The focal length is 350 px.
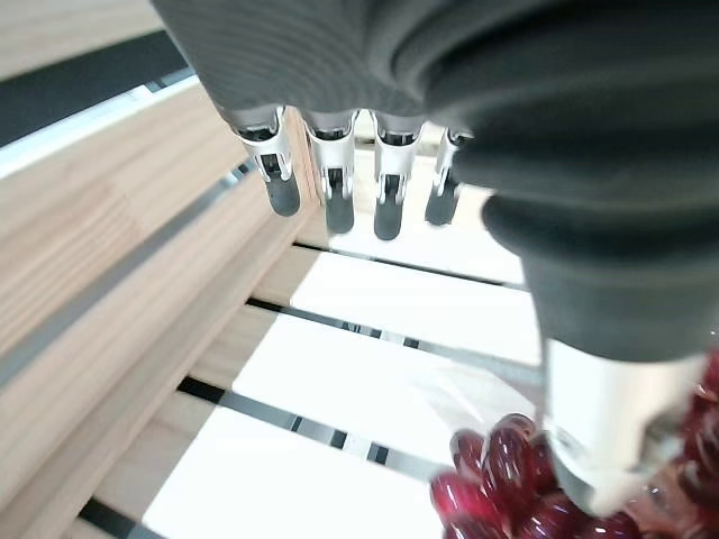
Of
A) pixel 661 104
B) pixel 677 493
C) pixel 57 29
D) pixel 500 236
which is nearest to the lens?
pixel 661 104

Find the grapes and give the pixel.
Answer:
(506, 484)

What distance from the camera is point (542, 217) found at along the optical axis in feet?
0.185

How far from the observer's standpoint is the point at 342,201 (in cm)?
15.5

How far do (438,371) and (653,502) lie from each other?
0.091 metres

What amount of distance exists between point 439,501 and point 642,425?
0.305 feet

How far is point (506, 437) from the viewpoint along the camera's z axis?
0.141 m

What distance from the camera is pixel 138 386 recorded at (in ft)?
0.611

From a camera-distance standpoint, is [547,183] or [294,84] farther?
[294,84]

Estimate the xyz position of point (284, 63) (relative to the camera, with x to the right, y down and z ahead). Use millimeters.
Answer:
(-16, -45, 70)

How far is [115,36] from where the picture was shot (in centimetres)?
16.3

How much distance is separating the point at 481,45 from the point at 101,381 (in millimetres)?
216

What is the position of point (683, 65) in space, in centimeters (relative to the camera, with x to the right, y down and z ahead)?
(3.4, -2.4, 3.7)

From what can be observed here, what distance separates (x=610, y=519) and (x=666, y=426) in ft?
0.257

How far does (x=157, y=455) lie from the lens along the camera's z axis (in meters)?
0.165

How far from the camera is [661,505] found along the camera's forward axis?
115 millimetres

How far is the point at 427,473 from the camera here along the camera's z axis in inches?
5.89

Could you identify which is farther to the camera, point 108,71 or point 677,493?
point 108,71
